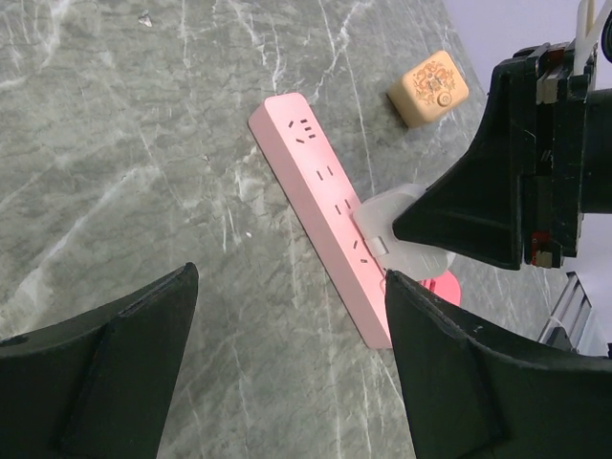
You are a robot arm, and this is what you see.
If the image were rotated by four quarter turns, would the tan cube near (432, 88) sit on the right or left?
Right

If a gripper meant to grasp the rightmost of the tan cube near (432, 88) or the power strip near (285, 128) in the image slipped onto the other one, which did it end up grasping?
The power strip

